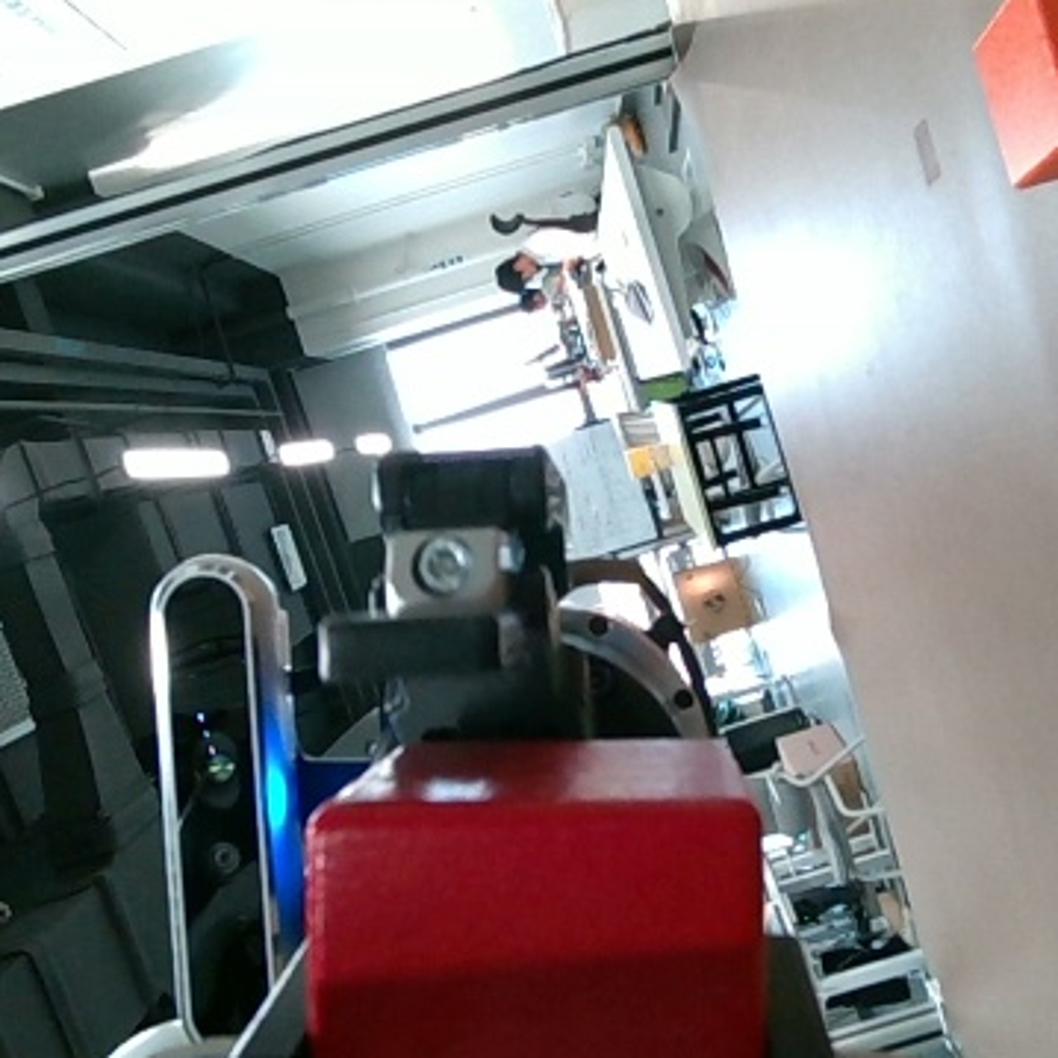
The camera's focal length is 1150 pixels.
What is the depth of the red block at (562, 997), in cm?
12.7
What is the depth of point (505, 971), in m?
0.12
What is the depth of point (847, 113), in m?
0.68
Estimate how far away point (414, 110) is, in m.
1.17
